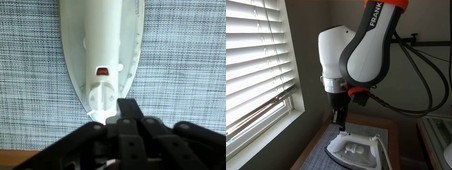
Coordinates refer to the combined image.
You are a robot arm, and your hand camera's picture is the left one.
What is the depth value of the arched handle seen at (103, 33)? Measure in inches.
~7.8 inches
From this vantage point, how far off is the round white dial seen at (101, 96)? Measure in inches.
~8.1 inches
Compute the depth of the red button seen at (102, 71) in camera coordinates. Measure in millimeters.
~204 millimeters
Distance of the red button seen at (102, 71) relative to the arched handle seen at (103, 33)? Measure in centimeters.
~3.6 centimeters
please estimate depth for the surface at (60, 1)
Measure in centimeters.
~26.3 centimeters
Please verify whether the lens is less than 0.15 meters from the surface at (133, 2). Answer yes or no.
No
